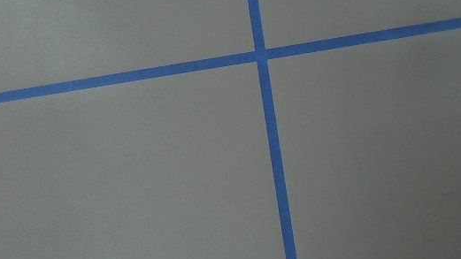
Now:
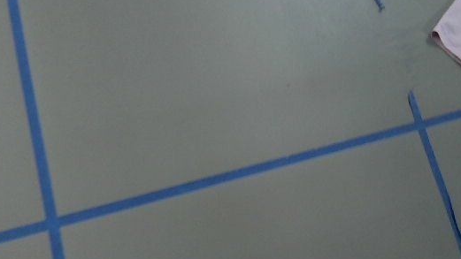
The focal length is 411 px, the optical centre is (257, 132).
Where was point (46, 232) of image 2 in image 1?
[255, 62]
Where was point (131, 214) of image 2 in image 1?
[335, 55]
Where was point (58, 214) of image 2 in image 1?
[266, 47]
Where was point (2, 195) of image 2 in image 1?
[217, 24]
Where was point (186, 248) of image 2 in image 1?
[388, 96]
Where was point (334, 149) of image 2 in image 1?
out of view
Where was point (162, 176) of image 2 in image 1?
[369, 19]
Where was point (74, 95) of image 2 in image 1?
out of view
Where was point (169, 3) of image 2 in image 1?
out of view
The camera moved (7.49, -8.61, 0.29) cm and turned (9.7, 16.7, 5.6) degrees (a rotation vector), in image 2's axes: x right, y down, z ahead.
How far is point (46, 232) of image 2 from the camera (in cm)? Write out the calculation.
Match in image 1: (255, 62)
Lens distortion: small
Without the rotation = (255, 62) rotated by (-9.7, -16.7, -5.6) degrees = (129, 138)
Parallax in y = 138 − 232 = -94 px
Pixels from centre = 138 − 132 = 6 px
Depth = (focal length × move down − pixels from centre × move ahead) / parallax = (411 × (-8.61) − 6 × 0.29) / (-94) = (-3538.71 − 1.74) / (-94) = -3540.45 / (-94) = 37.7 cm
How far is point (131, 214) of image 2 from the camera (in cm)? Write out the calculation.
Match in image 1: (335, 55)
Lens distortion: small
Without the rotation = (335, 55) rotated by (-9.7, -16.7, -5.6) degrees = (209, 125)
Parallax in y = 125 − 214 = -89 px
Pixels from centre = 125 − 132 = -7 px
Depth = (focal length × move down − pixels from centre × move ahead) / parallax = (411 × (-8.61) − (-7) × 0.29) / (-89) = (-3538.71 − (-2.03)) / (-89) = -3536.68 / (-89) = 39.7 cm
